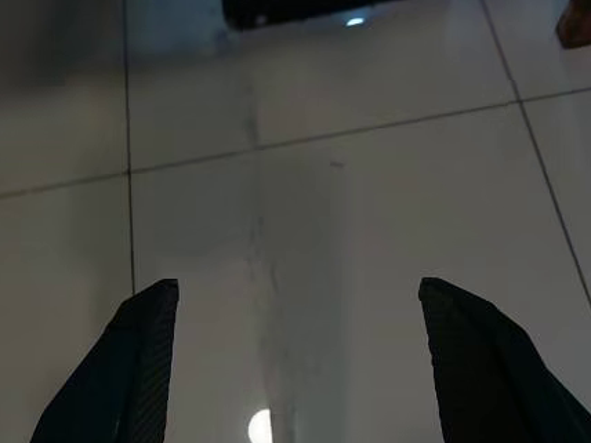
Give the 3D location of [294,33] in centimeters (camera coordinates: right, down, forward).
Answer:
(-0.3, -30.3, 90.8)

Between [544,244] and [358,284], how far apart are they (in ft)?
0.78

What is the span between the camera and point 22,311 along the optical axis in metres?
0.76

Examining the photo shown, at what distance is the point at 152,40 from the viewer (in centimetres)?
92.3

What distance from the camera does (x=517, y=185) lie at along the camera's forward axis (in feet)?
2.54

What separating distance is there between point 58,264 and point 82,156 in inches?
6.98

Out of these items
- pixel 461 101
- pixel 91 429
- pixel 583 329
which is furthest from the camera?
pixel 461 101

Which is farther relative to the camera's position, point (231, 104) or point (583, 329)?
point (231, 104)

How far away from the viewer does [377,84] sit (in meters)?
0.86

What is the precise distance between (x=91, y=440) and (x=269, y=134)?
0.79m

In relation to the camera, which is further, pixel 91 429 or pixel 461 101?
pixel 461 101

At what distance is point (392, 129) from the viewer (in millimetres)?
828

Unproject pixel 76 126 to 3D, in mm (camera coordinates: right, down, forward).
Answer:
(-352, -154, 871)

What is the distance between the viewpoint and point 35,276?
2.544ft

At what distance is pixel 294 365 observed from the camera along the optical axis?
693 mm

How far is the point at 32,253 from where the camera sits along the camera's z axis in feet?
2.59

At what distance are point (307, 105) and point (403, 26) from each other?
0.20 m

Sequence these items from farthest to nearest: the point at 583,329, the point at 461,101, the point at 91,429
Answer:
the point at 461,101 → the point at 583,329 → the point at 91,429

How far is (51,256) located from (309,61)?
0.49m

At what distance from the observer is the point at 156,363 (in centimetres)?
8.9

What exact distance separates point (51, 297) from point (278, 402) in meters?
0.35

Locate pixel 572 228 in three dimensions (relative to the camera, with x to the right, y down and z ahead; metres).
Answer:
(0.347, 0.009, 0.739)

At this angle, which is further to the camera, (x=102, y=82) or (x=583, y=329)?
(x=102, y=82)
